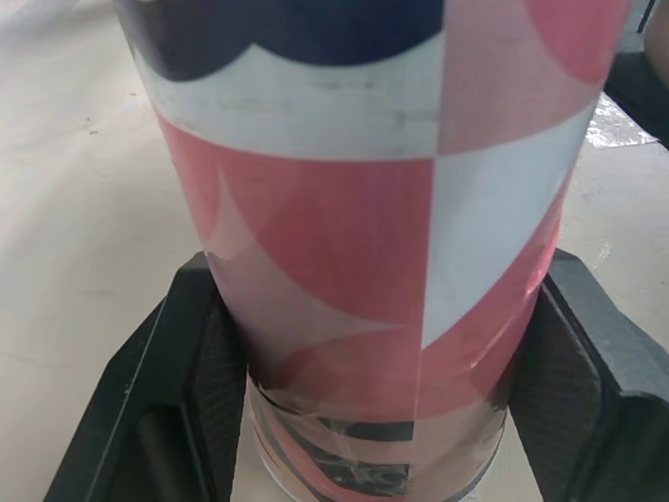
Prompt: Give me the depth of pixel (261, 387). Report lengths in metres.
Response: 0.076

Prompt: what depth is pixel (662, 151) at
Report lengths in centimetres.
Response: 18.3

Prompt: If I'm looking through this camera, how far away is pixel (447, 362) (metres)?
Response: 0.061

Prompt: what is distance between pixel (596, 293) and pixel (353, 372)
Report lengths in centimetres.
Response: 3.4

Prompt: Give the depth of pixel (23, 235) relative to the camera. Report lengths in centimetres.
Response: 18.5

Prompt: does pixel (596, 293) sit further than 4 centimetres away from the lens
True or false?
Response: true

